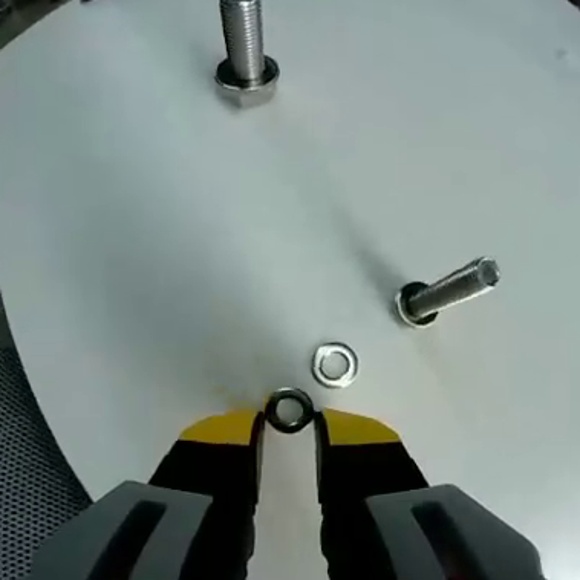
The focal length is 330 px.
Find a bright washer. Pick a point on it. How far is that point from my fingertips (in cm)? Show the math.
Where the fingertips would meet: pixel (301, 402), depth ≈ 12.8 cm
Bright washer: pixel (335, 363), depth ≈ 12.9 cm
Forward = object depth - fingertip depth = 12.9 - 12.8 = 0.1 cm
Right of the fingertips ≈ 1.4 cm
Down from the fingertips ≈ -1.6 cm
Straight-line distance = sqrt(forward^2 + right^2 + down^2) = sqrt(0.1^2 + 1.4^2 + (-1.6)^2) = 2.1 cm
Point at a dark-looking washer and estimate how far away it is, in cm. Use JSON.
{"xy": [288, 410], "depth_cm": 12.4}
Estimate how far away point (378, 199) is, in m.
0.150
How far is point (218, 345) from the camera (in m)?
0.132
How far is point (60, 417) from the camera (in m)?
0.122
